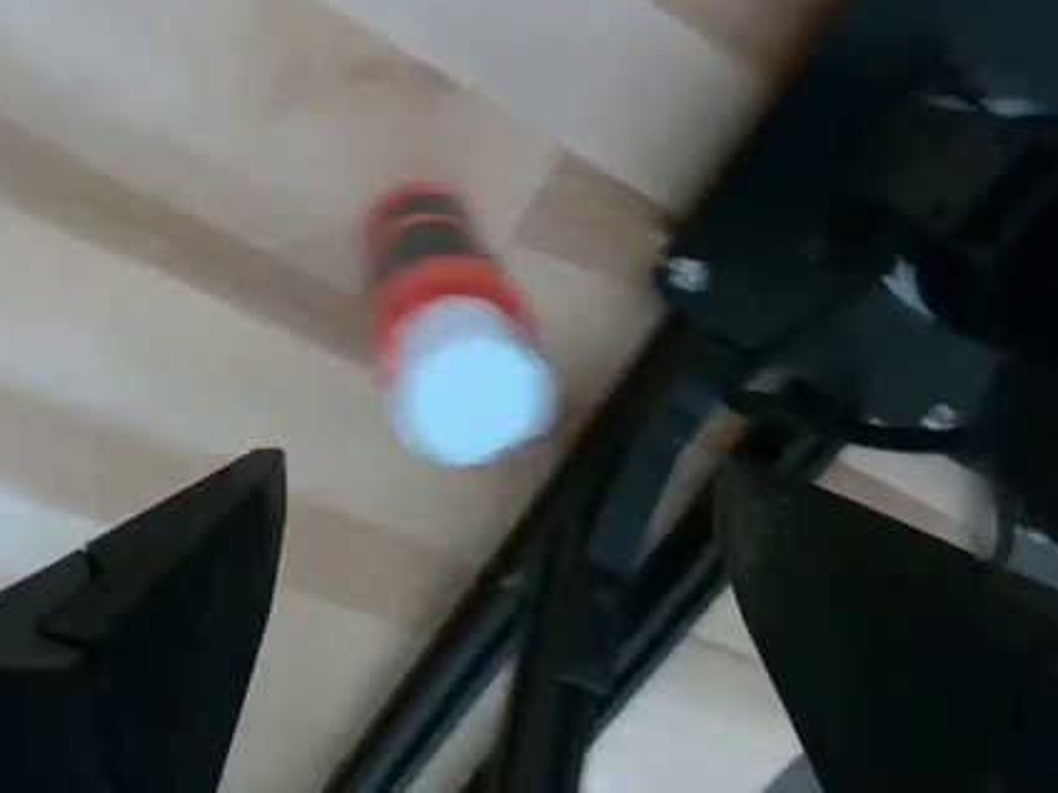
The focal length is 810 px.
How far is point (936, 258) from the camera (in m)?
0.186
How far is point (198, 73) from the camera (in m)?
0.211
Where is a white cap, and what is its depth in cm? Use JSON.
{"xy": [455, 362], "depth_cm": 14.9}
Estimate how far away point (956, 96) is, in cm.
21.3
